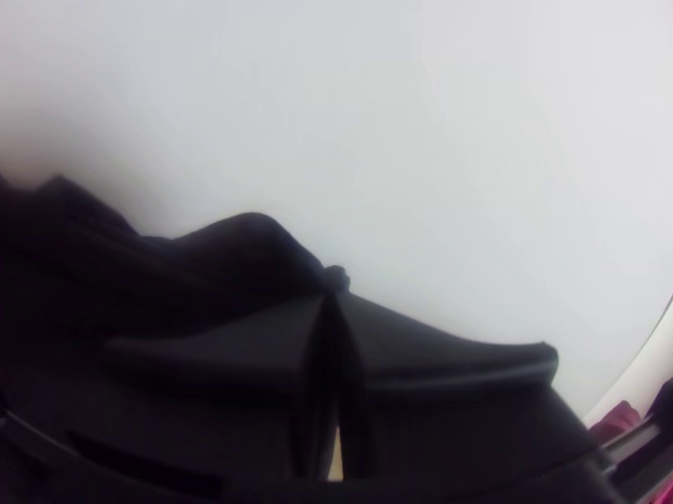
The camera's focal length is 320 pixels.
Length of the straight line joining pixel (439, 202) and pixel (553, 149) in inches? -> Around 5.2 inches, point to point.
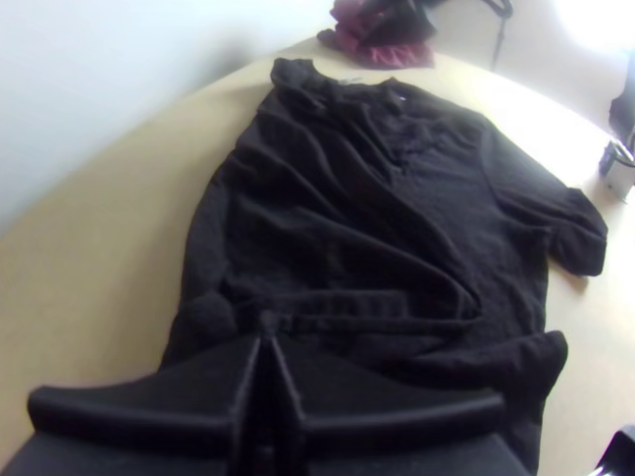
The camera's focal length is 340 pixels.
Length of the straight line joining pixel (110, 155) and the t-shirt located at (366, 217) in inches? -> Around 12.5 inches, point to point.
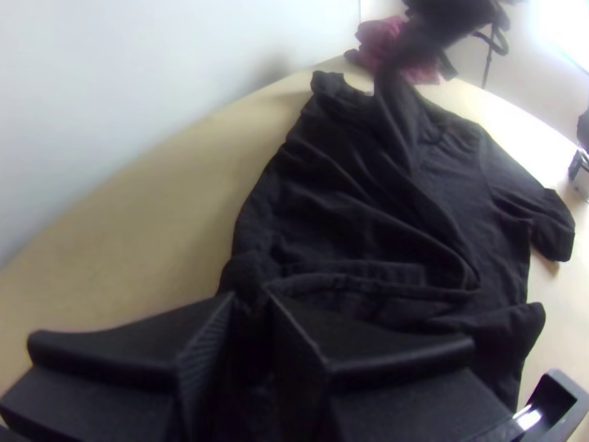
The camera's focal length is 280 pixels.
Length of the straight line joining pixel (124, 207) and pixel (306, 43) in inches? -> Around 28.8 inches, point to point.
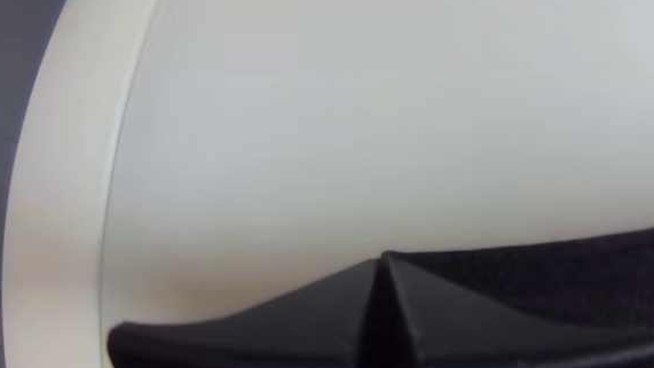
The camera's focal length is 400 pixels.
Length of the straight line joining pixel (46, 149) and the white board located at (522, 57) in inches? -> Around 37.3 inches, point to point.
